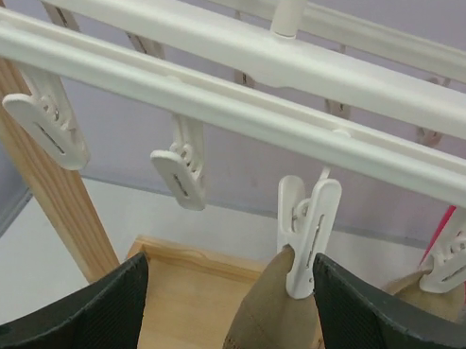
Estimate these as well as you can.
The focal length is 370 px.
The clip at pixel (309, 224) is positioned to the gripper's right.
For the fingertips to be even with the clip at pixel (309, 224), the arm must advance 0.5 in.
